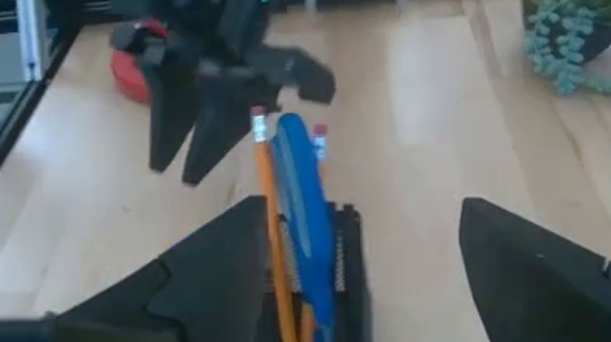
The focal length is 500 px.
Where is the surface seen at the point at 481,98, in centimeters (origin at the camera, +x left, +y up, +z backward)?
(-16.2, 6.7, -45.3)

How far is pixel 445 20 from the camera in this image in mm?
538

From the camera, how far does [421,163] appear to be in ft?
1.367

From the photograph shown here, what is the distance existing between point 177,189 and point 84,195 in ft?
0.278

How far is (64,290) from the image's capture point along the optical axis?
1.271ft

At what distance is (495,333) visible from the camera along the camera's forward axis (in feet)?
0.298

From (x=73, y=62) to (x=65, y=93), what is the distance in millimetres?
57

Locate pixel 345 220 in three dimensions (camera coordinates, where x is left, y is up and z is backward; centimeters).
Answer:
(-2.2, -2.6, -27.2)

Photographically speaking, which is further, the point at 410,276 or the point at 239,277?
the point at 410,276

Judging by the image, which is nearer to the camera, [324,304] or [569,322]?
[569,322]

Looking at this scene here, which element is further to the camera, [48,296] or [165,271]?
[48,296]

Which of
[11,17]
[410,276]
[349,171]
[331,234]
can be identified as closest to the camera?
[331,234]

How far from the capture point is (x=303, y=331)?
252mm

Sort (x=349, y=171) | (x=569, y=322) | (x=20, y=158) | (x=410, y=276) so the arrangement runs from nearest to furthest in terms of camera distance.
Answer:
1. (x=569, y=322)
2. (x=410, y=276)
3. (x=349, y=171)
4. (x=20, y=158)

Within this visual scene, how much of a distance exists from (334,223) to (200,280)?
0.674ft

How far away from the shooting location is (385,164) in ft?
1.382

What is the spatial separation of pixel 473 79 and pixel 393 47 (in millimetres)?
95

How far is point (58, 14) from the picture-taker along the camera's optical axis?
623 mm

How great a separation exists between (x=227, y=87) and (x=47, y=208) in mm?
228

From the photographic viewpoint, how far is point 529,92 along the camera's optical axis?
44.9 cm

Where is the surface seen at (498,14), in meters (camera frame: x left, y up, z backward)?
(-0.211, 0.171, -0.530)

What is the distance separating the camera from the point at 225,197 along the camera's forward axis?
0.423 metres

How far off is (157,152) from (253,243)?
28.8cm
